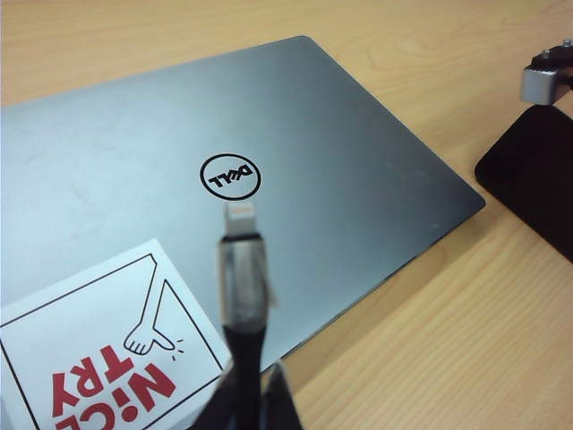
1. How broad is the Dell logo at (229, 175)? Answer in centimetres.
4.0 cm
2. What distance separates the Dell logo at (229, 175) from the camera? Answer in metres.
0.271 m
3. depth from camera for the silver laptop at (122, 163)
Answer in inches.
10.1 in
